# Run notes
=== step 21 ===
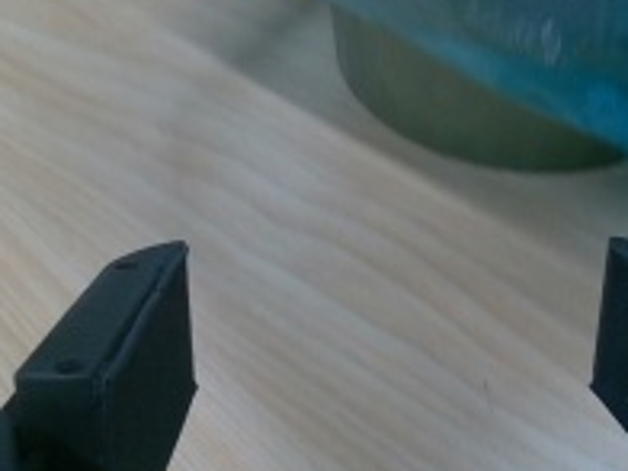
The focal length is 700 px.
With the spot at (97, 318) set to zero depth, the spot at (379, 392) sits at 14 cm.
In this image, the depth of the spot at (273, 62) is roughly 31 cm.
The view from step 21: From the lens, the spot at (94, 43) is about 33 cm away.
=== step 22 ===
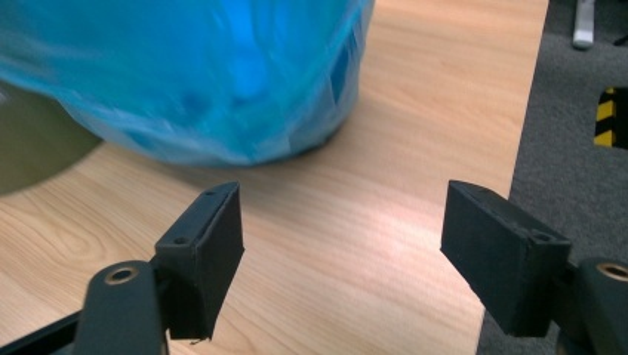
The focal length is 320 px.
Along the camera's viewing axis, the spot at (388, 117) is 26 cm out.
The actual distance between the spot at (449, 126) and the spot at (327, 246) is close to 14 cm.
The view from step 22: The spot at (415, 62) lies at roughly 30 cm from the camera.
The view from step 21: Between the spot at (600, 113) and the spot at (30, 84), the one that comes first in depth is the spot at (600, 113).
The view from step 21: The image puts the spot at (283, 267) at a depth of 25 cm.
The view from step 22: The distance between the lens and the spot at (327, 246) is 20 cm.
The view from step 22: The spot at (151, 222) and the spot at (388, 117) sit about 19 cm from each other.
